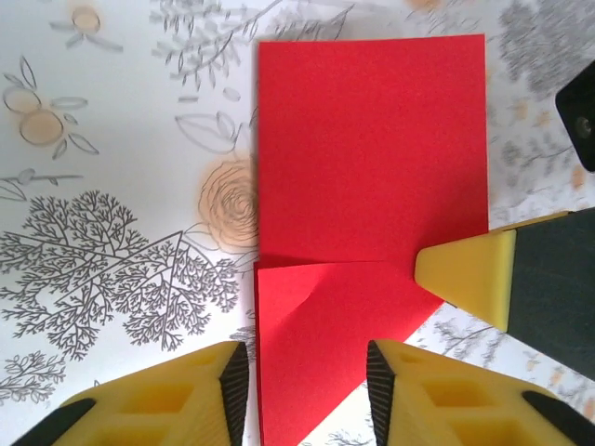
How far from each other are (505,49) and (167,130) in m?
0.236

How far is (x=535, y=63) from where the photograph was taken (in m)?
0.266

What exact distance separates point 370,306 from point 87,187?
0.397 ft

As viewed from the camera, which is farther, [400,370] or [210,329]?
[210,329]

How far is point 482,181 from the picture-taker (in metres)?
0.159

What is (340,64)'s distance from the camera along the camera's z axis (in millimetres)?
162

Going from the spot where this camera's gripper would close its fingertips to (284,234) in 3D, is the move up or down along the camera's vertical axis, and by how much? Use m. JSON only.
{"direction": "up", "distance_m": 0.030}

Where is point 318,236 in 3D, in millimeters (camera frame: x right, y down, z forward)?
(8, 6, 158)

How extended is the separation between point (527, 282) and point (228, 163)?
0.399 ft

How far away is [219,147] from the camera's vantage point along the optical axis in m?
0.154

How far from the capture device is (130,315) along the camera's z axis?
13.9 cm

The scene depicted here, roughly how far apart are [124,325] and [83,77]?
3.66 inches

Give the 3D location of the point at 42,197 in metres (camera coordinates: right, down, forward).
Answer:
(-0.090, -0.009, 0.125)

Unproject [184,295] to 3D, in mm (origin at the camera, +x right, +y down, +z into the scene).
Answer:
(-48, 29, 148)

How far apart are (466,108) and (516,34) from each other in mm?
150

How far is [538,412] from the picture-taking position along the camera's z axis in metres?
0.057

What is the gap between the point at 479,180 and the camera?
15.9 centimetres

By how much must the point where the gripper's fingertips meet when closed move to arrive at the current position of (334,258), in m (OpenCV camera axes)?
(0.013, -0.019, 0.064)

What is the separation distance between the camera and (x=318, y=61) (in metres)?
0.162

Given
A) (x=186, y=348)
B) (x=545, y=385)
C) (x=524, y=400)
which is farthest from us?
(x=545, y=385)

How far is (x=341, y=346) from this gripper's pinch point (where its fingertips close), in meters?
0.069

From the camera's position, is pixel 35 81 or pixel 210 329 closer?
pixel 35 81

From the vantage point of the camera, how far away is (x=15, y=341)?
0.122 meters

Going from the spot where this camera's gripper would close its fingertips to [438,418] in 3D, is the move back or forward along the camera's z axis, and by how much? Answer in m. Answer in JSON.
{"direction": "back", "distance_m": 0.037}

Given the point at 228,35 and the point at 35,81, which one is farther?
the point at 228,35

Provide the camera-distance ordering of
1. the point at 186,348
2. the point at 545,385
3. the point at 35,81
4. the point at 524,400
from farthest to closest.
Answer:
the point at 545,385 → the point at 186,348 → the point at 35,81 → the point at 524,400
